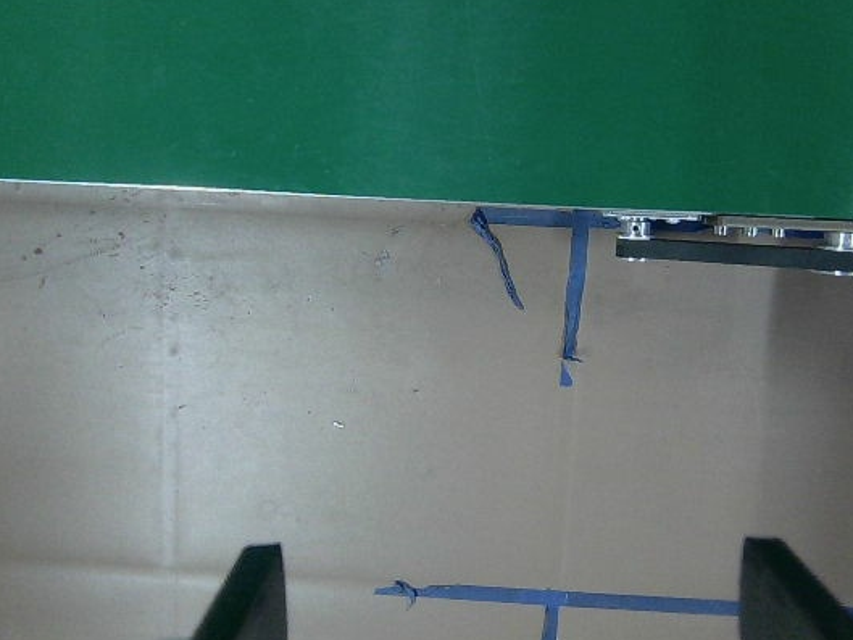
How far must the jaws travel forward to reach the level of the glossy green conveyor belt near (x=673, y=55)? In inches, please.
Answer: About 8.9 in along the axis.
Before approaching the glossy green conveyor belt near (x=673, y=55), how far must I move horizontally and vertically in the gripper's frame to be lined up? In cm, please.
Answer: You'd move 9.5 cm to the right and 14.8 cm up.
